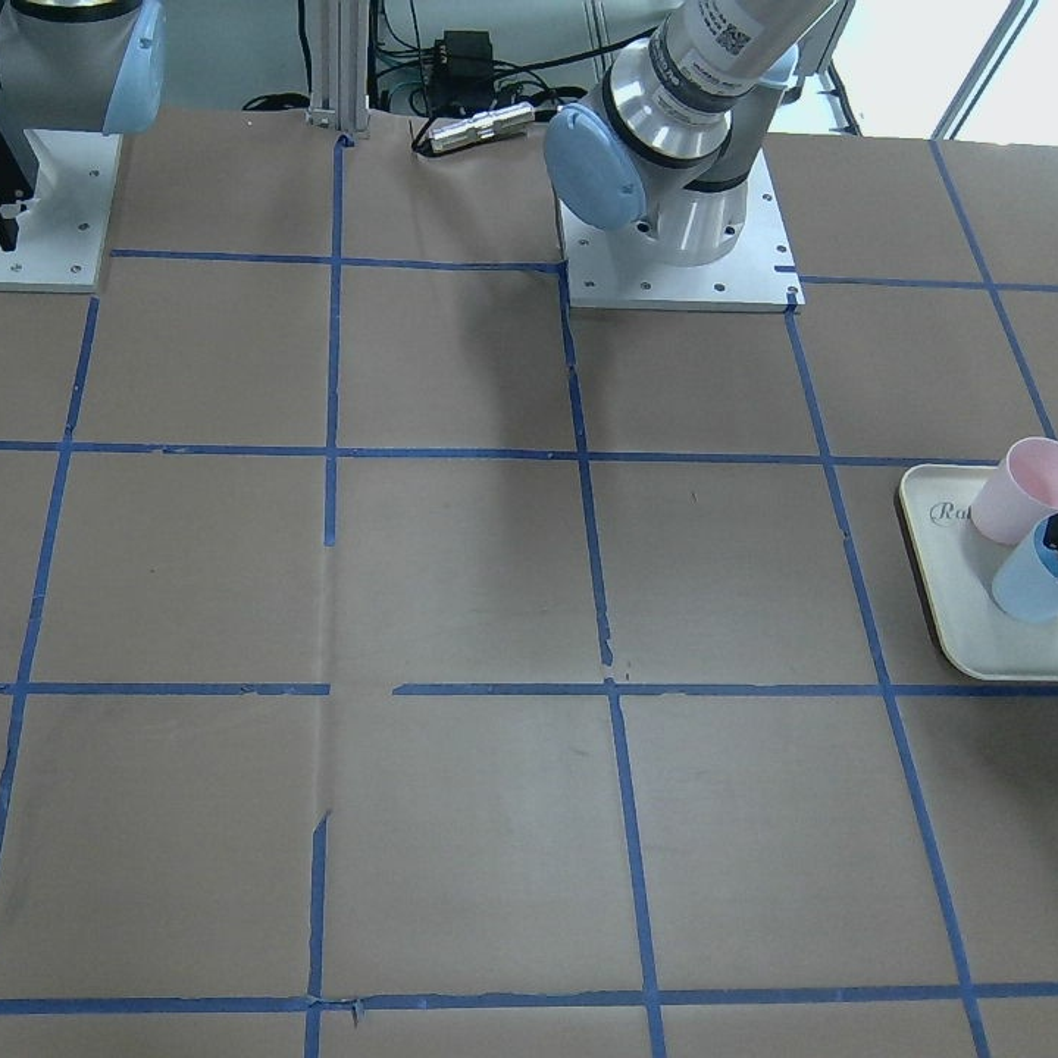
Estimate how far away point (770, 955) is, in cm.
76.6
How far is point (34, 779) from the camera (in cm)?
80.3
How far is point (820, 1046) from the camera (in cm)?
73.7
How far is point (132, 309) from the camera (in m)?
1.043
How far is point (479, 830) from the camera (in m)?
0.801
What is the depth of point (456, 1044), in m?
0.724
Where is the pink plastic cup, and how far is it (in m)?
(1036, 476), 0.934 m
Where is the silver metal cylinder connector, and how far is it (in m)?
(509, 121), 1.194 m
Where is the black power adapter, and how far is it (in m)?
(468, 55), 2.273 m
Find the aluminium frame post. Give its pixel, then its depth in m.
(338, 28), 1.085 m
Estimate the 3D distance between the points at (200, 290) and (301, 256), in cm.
11.6
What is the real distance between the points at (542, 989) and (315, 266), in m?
0.733
